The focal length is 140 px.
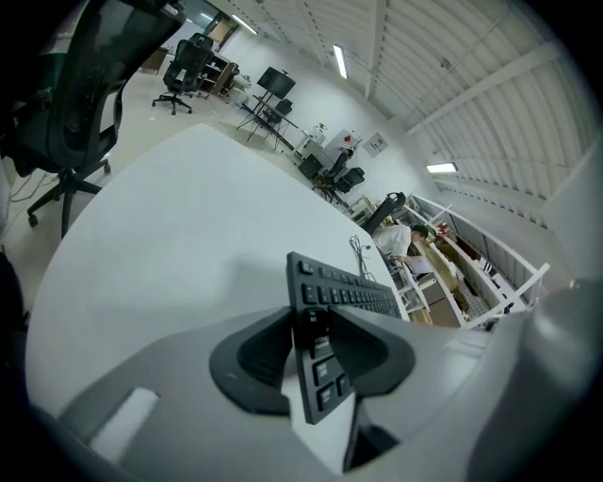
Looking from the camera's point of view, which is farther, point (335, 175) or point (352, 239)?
point (335, 175)

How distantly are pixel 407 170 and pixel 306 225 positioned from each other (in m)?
4.489

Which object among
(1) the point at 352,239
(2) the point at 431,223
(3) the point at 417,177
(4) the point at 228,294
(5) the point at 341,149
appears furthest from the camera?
(3) the point at 417,177

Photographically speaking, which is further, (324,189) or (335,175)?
(324,189)

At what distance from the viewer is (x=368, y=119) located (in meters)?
2.976

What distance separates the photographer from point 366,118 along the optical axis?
2989mm

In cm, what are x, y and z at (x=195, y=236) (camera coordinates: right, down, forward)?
(-11.3, -0.3, 12.8)

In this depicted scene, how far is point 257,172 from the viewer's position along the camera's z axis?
28.6 cm

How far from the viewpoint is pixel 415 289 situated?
109.8cm

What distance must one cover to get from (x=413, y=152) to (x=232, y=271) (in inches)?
188.76

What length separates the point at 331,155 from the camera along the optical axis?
331.4 centimetres

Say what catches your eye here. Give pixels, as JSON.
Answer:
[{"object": "keyboard", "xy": [345, 294]}]

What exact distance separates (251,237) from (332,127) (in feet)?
14.813

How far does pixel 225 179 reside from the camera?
0.668ft

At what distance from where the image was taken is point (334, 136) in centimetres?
340.4

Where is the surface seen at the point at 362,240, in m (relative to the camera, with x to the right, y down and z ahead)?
(0.233, 0.005, 0.548)

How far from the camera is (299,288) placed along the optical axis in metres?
0.101

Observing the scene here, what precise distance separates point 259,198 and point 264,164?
15.3 centimetres
